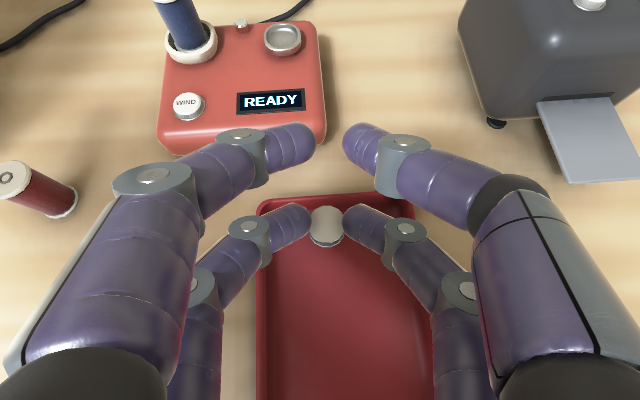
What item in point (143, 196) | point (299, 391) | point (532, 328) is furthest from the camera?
point (299, 391)

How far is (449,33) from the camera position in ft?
1.072

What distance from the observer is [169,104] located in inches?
9.77

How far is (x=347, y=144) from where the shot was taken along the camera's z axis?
0.438ft

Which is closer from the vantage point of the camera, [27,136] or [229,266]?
[229,266]

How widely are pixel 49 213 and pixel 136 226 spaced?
0.255 m

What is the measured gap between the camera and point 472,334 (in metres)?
0.093

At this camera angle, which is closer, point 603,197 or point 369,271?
point 369,271

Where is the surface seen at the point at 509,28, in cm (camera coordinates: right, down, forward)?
(14.2, -12.8, 22.8)

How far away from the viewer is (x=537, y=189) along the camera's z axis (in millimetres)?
82

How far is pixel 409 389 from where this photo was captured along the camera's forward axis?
206mm

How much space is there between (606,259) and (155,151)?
388 mm

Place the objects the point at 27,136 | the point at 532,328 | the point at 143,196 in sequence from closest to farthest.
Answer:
the point at 532,328 < the point at 143,196 < the point at 27,136

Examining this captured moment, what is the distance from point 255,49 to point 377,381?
0.918 feet

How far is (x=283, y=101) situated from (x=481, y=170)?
0.187 m

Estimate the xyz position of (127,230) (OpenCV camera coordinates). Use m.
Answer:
(-0.040, 0.006, 0.064)

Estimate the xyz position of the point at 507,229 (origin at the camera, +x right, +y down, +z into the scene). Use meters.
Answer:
(0.042, 0.007, 0.068)

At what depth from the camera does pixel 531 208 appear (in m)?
0.071

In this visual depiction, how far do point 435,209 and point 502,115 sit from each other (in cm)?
21.6

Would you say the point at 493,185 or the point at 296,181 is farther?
the point at 296,181

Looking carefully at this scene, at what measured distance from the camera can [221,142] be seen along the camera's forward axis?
0.113 m

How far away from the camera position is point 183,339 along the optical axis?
3.58 inches

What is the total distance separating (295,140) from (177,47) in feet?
0.660
